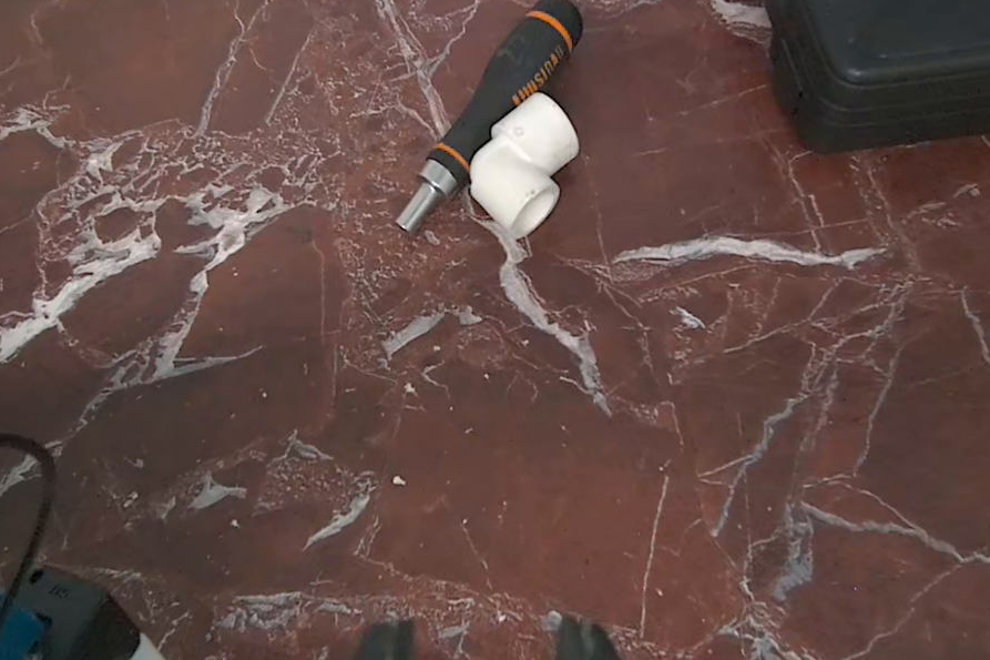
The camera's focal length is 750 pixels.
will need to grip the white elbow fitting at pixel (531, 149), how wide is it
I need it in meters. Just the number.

0.060

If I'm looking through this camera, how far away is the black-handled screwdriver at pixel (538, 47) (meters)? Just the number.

0.405

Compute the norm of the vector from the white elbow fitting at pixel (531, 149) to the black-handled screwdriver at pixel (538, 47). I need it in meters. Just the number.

0.062

